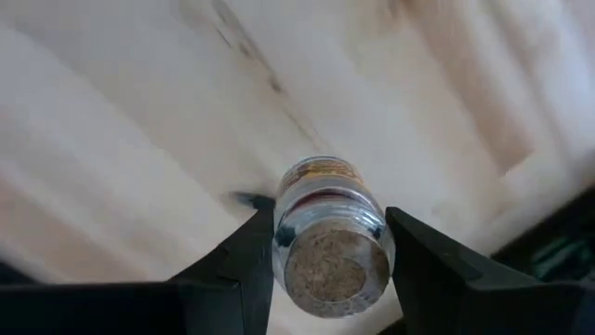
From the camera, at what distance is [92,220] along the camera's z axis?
0.663 feet

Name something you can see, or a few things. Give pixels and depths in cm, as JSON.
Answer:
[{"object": "tiny brown jar", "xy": [326, 236], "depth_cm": 7.4}]

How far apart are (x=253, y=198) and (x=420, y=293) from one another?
0.149m

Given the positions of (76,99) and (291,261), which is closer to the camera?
(291,261)

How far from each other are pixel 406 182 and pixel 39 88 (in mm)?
239

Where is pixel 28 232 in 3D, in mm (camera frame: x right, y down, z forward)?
(-185, 42, 200)

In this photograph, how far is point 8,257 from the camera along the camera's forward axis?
0.205 metres

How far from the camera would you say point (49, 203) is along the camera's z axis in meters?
0.195

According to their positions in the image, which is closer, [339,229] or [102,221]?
[339,229]

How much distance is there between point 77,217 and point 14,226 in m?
0.040

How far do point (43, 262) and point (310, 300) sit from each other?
0.749 ft

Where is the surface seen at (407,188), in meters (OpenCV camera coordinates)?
(0.077, 0.014, 0.221)

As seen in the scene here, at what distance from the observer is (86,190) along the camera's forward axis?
0.639ft

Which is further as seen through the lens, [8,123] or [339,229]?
[8,123]

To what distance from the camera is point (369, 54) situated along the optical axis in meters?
0.185

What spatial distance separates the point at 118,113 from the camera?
0.592 feet

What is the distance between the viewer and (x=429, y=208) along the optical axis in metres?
0.230

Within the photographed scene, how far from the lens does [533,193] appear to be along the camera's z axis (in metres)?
0.235
